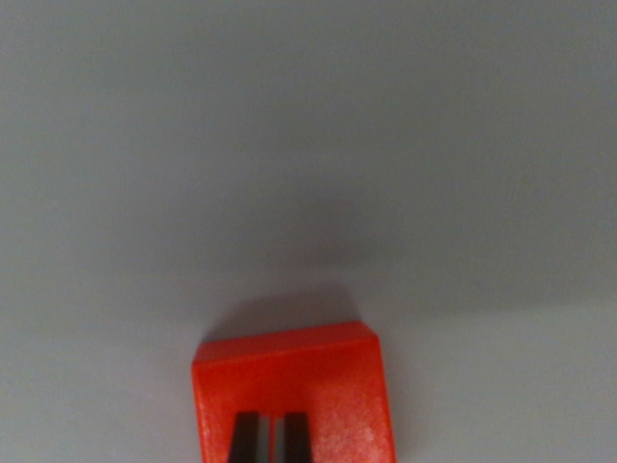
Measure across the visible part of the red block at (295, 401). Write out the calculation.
Real span ≈ 4.4 cm
Opposite edges: (198, 415), (385, 390)
Apparent span = sqrt((385 - 198)^2 + (415 - 390)^2) = 189 px
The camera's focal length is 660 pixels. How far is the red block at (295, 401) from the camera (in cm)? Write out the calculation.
Distance = focal length * real span / apparent span = 660 * 4.4 / 189 = 15.4 cm
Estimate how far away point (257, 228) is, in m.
0.17
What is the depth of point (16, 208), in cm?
16.9
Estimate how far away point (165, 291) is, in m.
0.17
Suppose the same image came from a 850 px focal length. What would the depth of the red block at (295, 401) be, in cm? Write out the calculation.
Distance = focal length * real span / apparent span = 850 * 4.4 / 189 = 19.8 cm
